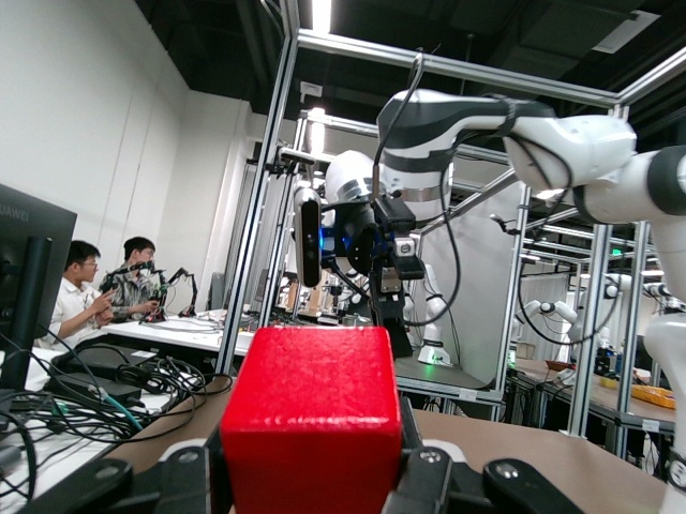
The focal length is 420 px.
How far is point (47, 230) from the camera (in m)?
0.93
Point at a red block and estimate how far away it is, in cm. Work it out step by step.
Pixel: (311, 428)
Edge pixels: (222, 420), (400, 420)
Apparent size = 400 - 222 = 178 px
True size: about 4.8 cm
Distance from the camera = focal length * true size / apparent size = 420 * 4.8 / 178 = 11.3 cm
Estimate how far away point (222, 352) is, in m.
1.32
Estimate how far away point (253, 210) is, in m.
1.37
